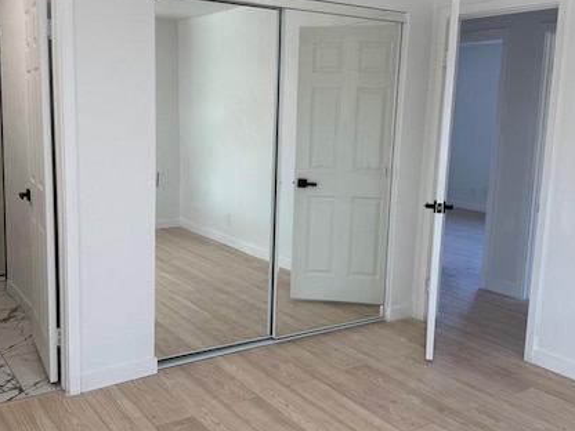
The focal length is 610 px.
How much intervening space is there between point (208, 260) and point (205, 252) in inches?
2.8

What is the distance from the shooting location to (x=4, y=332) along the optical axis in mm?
3822

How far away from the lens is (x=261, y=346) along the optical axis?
378cm

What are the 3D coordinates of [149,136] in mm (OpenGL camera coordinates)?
(-700, 404, -3084)

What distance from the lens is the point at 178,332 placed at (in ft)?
11.9

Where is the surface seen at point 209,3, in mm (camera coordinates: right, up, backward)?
(-420, 1136, -3261)

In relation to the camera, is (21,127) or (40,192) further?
(21,127)

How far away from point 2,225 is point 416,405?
354 cm

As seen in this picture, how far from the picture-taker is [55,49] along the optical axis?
2.77 m

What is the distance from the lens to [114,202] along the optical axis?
302 centimetres

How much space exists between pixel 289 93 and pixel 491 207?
2.33 m

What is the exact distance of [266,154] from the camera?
12.4 ft

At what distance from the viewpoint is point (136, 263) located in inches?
124

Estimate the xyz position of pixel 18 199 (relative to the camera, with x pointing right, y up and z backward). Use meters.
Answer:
(-1.88, 0.11, -4.20)

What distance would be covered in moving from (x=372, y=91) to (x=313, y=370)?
71.8 inches

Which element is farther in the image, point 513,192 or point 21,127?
point 513,192

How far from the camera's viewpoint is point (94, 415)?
2.84 meters

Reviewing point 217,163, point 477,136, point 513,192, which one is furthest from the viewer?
point 477,136

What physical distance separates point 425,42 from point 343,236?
4.59 ft

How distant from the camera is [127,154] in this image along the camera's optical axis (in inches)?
119

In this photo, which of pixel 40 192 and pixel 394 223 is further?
pixel 394 223

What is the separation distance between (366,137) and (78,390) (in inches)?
92.9

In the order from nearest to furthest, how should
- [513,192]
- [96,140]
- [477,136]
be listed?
[96,140] → [513,192] → [477,136]
